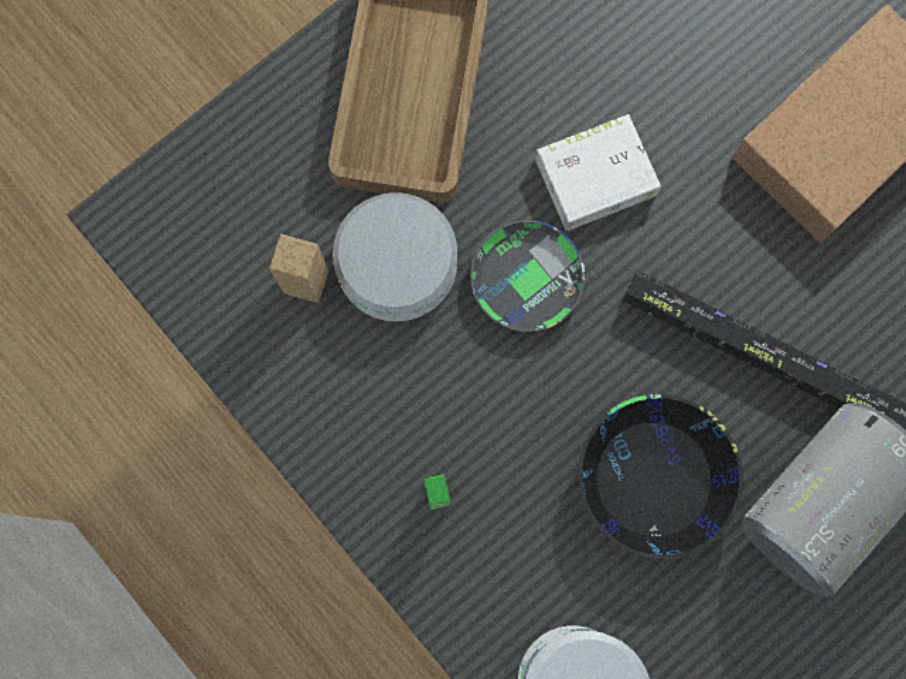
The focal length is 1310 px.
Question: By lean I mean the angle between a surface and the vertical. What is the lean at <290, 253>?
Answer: around 90 degrees

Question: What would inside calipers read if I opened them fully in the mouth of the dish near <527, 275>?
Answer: around 0.076 meters

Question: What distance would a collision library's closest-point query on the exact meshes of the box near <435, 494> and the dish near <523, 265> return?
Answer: around 0.112 meters

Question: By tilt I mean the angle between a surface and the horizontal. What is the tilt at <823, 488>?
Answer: around 27 degrees

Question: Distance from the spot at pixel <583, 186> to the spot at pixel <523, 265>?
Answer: around 0.069 meters

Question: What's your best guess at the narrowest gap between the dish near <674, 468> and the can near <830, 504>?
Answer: around 0.006 meters

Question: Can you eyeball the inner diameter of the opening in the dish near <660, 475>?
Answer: around 0.104 meters

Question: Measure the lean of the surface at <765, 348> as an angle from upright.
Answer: around 90 degrees

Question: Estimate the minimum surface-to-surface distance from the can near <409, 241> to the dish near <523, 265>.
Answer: around 0.010 meters

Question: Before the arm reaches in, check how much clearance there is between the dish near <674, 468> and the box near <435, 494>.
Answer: around 0.086 meters

